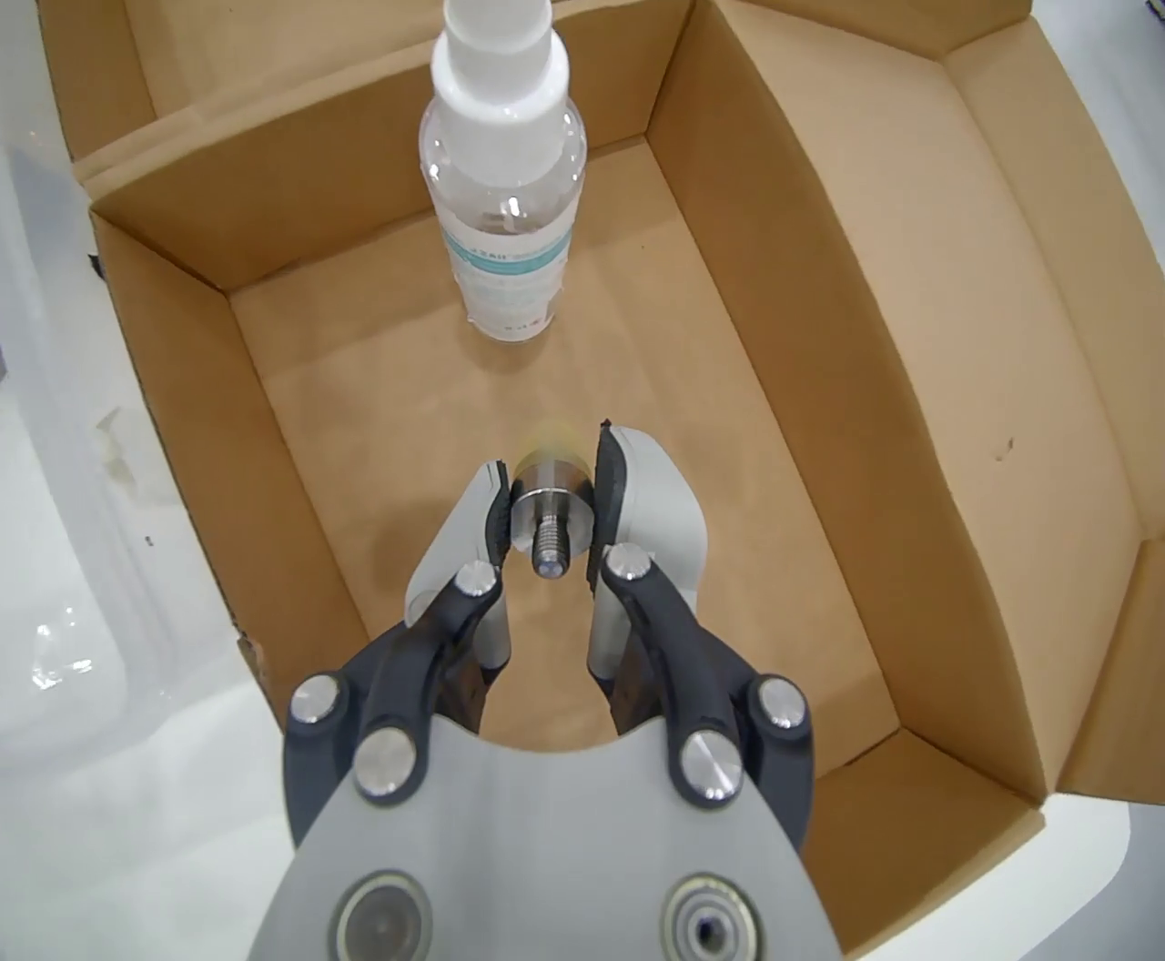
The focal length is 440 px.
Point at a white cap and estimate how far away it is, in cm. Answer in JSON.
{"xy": [499, 55], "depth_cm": 6.9}
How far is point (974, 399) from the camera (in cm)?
15.0
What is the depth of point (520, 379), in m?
0.190
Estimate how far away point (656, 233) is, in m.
0.198
